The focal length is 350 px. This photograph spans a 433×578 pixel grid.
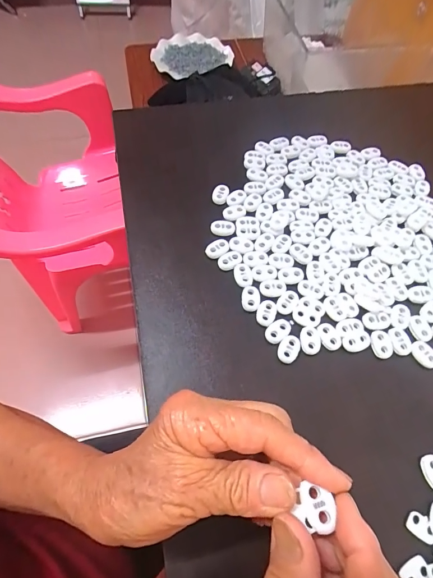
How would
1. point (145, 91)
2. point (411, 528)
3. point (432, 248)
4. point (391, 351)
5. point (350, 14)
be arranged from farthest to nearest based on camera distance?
point (350, 14) > point (145, 91) > point (432, 248) > point (391, 351) > point (411, 528)

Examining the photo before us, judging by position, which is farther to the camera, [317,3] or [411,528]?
[317,3]

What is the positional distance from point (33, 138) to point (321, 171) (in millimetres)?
1005

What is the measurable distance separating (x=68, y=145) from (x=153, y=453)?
114.6 cm

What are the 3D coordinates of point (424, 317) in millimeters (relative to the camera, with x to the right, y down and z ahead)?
(173, 24, 287)

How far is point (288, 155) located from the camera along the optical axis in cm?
37.2

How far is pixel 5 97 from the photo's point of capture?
0.868 m

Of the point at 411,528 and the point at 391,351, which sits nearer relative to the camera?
the point at 411,528

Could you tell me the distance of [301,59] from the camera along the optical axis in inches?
24.38

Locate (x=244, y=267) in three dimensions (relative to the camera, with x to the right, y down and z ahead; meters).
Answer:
(0.025, -0.019, 0.301)

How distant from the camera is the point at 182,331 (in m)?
0.280

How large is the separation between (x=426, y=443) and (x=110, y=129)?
3.504ft

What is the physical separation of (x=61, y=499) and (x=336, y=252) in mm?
271

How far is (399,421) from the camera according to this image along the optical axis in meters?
0.251

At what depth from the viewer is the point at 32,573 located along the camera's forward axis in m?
0.238

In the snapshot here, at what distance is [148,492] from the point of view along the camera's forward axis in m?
0.162

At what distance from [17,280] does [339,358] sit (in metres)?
1.227

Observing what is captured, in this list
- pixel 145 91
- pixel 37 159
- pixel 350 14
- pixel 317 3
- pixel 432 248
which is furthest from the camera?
pixel 37 159

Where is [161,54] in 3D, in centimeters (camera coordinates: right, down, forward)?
(-13.0, -56.0, 82.4)

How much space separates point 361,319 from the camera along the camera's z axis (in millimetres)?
284

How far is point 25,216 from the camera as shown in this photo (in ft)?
2.922

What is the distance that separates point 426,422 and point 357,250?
5.82 inches

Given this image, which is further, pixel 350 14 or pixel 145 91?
pixel 350 14
